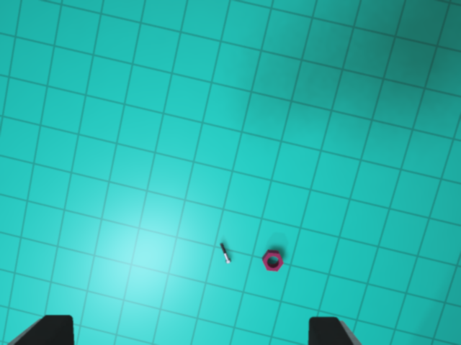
Alignment to pixel <269, 147>, two components please: lateral and vertical. Measure in centimetres. Answer in JSON. Positive means right and down.
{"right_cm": 4.5, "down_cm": -5.7}
Can you confirm the jaws are lined up with the nut at <274, 266> to within 4 cm? Answer in JSON.
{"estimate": false}
Looking at this frame, should the TCP go left to align with pixel <140, 252>? Answer in JSON.
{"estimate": true}
how far up or down should you move the gripper, in its own frame, to line up on pixel <212, 50>? Measure in centimetres. Answer in JSON. Use signs: + is down.
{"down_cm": -13.9}
